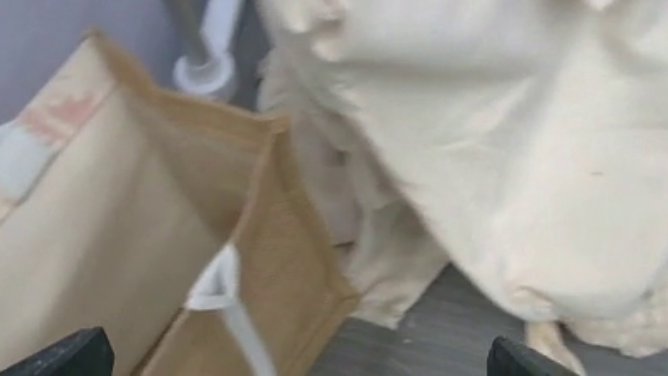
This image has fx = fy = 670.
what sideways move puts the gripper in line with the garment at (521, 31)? 4.4 inches to the right.
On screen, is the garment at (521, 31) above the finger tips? Yes.
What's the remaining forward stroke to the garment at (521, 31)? 9.0 inches.
